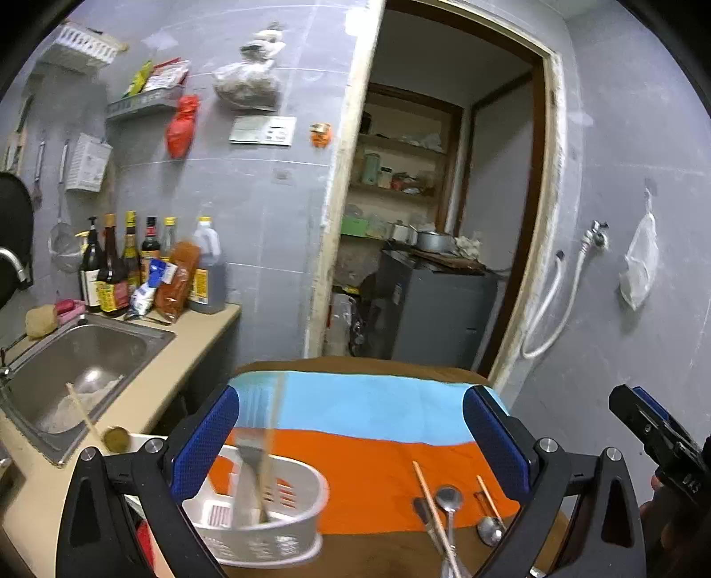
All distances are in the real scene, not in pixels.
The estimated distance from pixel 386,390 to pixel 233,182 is 642 mm.
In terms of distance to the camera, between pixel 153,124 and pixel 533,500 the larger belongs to pixel 153,124.
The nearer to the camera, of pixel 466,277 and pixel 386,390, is pixel 386,390.
